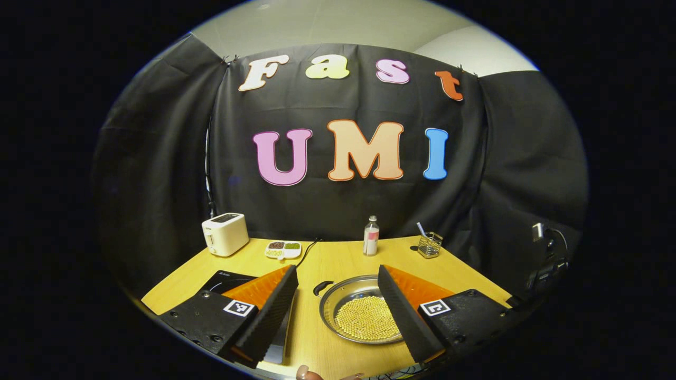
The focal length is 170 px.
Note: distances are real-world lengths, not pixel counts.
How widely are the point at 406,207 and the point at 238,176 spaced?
2.847ft

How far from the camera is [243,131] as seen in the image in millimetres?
716

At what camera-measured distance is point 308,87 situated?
2.130 feet

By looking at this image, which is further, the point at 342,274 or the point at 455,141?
the point at 455,141

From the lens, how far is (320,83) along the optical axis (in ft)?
2.105

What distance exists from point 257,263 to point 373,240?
473 mm

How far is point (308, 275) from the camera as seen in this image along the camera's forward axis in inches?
20.12

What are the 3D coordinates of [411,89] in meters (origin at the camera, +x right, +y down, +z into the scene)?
(0.359, -0.585, 0.622)

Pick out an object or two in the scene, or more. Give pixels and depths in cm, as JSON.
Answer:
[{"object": "counter", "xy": [338, 259], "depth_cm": 63.1}, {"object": "induction cooktop", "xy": [224, 282], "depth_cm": 35.1}]

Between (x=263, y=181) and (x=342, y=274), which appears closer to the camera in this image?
(x=342, y=274)

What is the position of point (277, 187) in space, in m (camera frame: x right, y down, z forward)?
(-0.290, -0.038, 0.764)

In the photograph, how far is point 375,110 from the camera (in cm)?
65.5

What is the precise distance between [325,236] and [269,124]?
678mm

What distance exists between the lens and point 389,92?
634mm

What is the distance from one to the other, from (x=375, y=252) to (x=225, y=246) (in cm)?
62.4

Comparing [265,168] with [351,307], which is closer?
[351,307]

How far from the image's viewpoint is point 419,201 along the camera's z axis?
769 mm

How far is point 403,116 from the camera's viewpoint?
2.147ft
